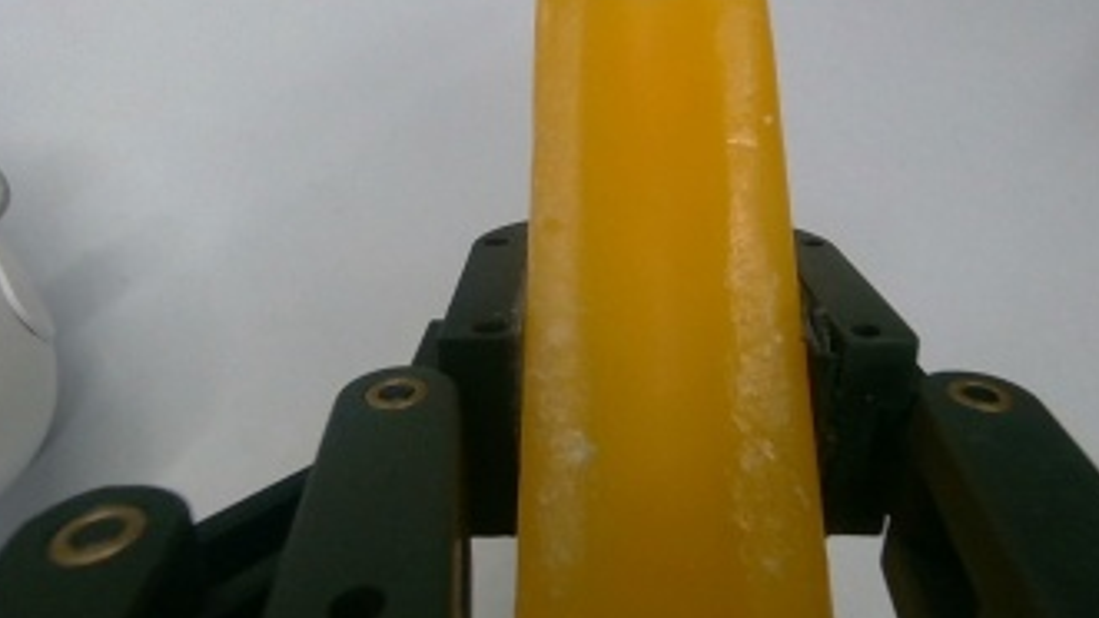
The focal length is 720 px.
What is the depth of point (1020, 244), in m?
0.234
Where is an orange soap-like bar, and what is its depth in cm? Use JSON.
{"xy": [672, 543], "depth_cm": 7.3}
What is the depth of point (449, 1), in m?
0.256
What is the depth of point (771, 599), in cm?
7.1
